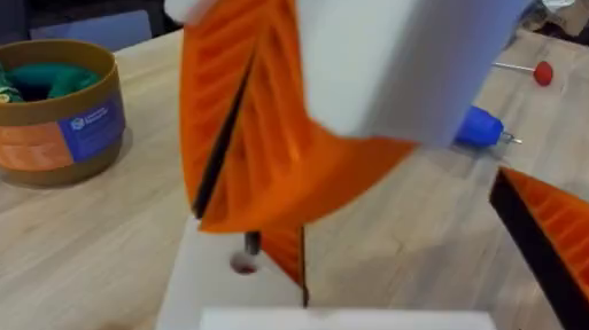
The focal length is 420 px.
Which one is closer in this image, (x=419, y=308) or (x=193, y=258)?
(x=193, y=258)

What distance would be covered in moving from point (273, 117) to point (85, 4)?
65.32 inches

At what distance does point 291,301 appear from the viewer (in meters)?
0.13

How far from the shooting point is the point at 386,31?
0.203ft

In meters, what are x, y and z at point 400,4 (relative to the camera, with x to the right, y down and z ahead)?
(0.015, -0.023, 0.060)

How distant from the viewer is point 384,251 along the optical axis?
369 millimetres

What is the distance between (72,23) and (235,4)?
1519mm

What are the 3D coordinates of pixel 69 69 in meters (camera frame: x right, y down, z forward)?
(-0.228, -0.097, 0.426)

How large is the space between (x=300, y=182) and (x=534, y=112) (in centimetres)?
61.1

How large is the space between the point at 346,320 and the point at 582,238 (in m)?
0.11

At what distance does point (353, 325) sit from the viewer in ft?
0.34

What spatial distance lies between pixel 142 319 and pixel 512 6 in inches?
12.28

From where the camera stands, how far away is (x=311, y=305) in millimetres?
322

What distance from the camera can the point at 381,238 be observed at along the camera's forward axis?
38.0 cm

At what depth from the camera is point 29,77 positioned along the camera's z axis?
42.3 centimetres

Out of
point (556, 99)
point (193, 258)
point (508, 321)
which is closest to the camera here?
point (193, 258)

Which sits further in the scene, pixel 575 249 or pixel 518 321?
pixel 518 321

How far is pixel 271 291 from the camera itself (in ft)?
0.42

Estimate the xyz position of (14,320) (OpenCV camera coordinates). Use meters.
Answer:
(-0.199, 0.110, 0.300)

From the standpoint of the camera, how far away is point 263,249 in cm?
14.4

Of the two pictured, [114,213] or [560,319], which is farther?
[114,213]

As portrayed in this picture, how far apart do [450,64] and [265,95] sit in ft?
0.13

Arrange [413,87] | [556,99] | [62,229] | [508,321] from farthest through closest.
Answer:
[556,99] → [62,229] → [508,321] → [413,87]
